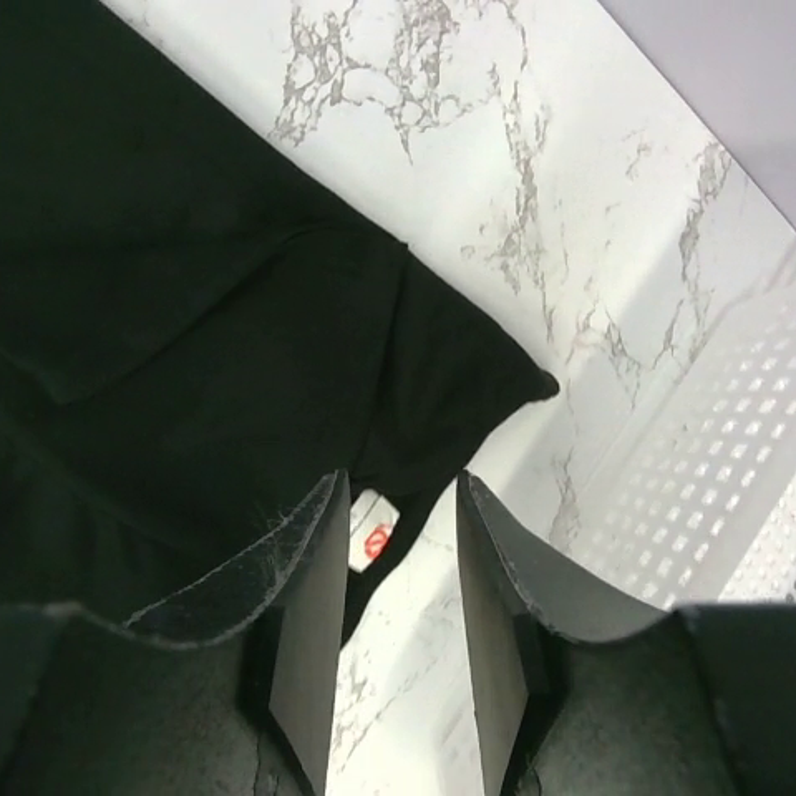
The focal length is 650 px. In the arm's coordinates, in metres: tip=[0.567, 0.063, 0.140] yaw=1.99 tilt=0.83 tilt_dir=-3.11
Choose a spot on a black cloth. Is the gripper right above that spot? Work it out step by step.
Black cloth: pixel (145, 332)
Where the gripper would land: (292, 424)
Gap right in the picture ≈ -0.052 m
Gap up in the picture ≈ 0.035 m
Picture right, in the arm's axes = (cos(yaw), sin(yaw)) = (cos(1.99), sin(1.99)) = (-0.407, 0.913)
Picture up, in the arm's axes = (-sin(yaw), cos(yaw)) = (-0.913, -0.407)
Move = gap right × picture right + gap up × picture up = -0.052 × (-0.407, 0.913) + 0.035 × (-0.913, -0.407) = (-0.011, -0.062) m
Target = tip + move = (0.567, 0.063) + (-0.011, -0.062) = (0.556, 0.001) m
Distance to move = √((-0.011)² + (-0.062)²) = 0.063 m
Lined up (within 0.02 m)? 0.063 ≥ 0.02, so no
